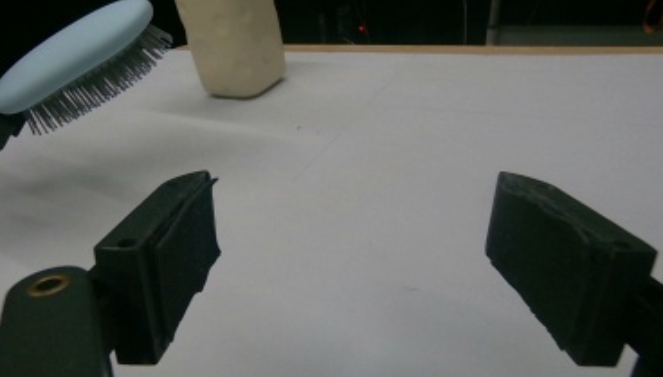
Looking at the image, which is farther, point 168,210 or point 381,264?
point 381,264

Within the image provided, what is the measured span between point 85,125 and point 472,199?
40.7 cm

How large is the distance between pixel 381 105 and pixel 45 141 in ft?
1.13

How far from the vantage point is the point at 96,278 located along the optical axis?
0.07 m

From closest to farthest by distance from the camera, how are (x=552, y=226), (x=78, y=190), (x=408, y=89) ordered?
(x=552, y=226)
(x=78, y=190)
(x=408, y=89)

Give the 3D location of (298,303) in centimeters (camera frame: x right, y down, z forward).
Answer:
(-1.6, 5.5, 18.6)

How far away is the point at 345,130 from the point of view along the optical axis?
328mm

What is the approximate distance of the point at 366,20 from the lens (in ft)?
6.36

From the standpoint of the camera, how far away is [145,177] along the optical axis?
30.6 centimetres

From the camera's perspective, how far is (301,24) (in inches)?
70.59

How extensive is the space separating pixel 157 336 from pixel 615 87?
39.2cm

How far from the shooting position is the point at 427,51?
0.51 meters

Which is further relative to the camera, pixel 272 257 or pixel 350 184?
pixel 350 184

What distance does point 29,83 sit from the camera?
0.747 ft

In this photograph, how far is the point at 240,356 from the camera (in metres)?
0.17

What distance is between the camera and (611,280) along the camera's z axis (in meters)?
0.07

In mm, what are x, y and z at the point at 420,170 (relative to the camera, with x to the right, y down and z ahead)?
(60, -12, 266)

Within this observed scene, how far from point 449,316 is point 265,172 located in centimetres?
16.9

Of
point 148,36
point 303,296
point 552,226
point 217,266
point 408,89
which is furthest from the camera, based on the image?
point 408,89

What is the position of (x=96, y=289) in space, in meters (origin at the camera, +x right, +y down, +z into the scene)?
(-0.041, 0.017, 0.066)

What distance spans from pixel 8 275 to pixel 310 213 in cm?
18.6

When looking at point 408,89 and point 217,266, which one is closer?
point 217,266

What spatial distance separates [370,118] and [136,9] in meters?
0.19
